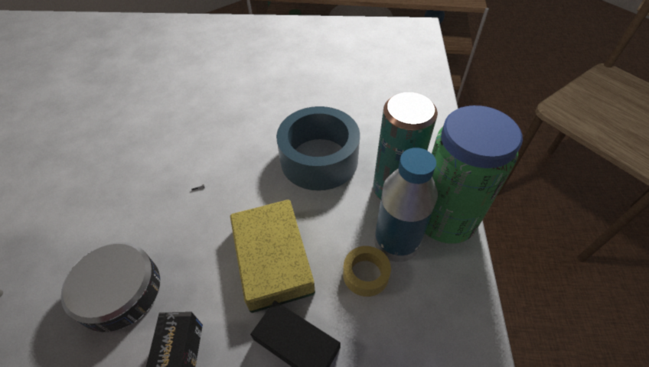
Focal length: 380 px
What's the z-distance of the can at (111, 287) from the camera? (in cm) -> 36.9
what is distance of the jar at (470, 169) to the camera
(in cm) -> 33.1
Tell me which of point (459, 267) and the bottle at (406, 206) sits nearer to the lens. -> bottle at (406, 206)
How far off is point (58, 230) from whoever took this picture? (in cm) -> 45.1
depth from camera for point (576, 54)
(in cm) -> 218.5
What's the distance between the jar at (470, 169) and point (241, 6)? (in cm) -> 264.7
